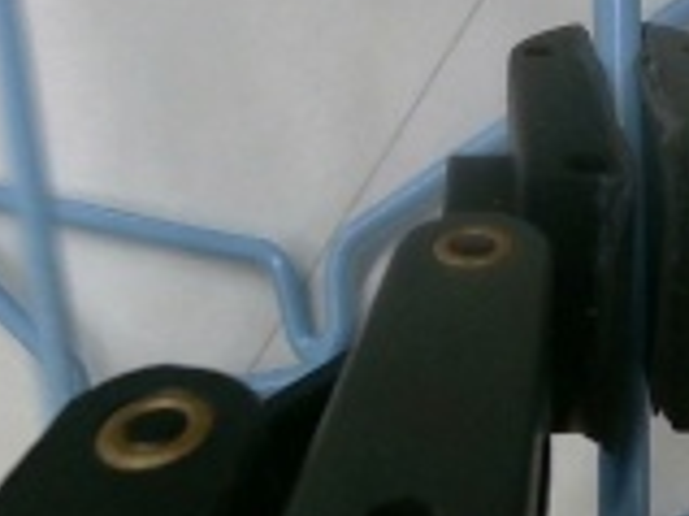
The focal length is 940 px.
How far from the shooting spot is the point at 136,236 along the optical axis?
7.20 inches

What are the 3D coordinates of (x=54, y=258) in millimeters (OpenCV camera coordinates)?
(-52, -1, 189)

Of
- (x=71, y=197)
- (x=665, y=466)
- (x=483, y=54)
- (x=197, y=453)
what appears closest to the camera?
(x=197, y=453)

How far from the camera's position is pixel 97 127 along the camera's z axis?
0.191 metres

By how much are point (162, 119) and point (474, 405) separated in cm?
13.7

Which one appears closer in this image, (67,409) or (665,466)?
(67,409)

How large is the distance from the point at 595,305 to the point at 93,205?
0.411 feet

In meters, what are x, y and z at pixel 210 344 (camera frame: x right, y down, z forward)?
(-0.022, 0.015, 0.176)

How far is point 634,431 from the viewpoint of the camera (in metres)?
0.090

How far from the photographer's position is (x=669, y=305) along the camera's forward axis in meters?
0.080

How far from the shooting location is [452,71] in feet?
0.550

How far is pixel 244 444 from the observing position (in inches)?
2.53

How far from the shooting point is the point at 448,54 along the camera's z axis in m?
0.169

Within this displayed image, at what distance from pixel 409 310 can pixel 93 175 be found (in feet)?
0.428

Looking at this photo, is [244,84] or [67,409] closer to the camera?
[67,409]

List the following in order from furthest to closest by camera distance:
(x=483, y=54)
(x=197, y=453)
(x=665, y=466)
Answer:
(x=483, y=54), (x=665, y=466), (x=197, y=453)

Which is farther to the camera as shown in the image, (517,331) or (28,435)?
(28,435)

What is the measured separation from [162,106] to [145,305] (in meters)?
0.038

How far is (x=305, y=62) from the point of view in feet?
0.584

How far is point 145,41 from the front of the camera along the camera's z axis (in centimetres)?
19.0

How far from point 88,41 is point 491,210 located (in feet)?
0.419

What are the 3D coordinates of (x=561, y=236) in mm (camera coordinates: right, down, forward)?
(19, -2, 81)
